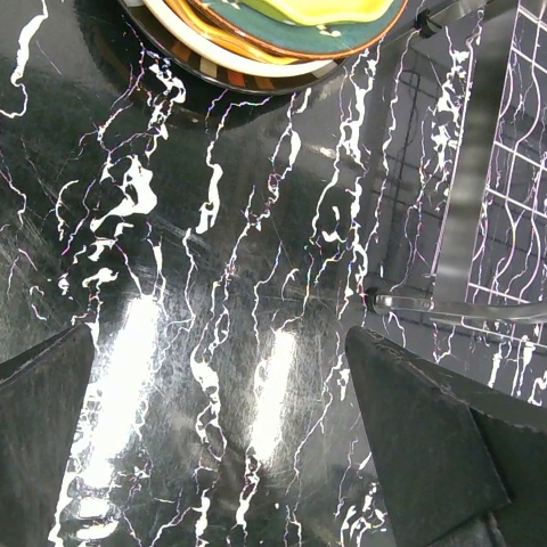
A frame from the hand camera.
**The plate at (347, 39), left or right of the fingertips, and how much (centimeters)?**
right: 7

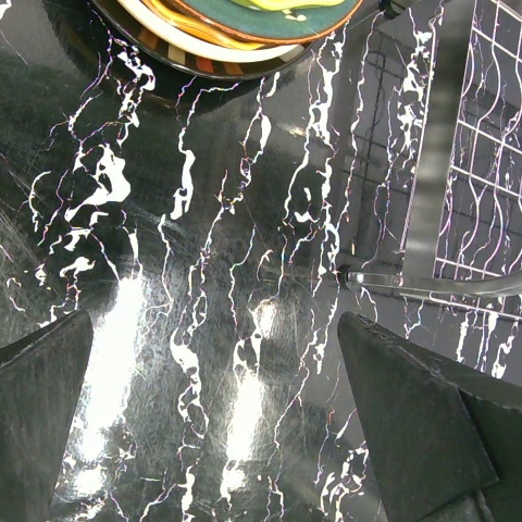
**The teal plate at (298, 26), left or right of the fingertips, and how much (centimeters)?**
right: 5

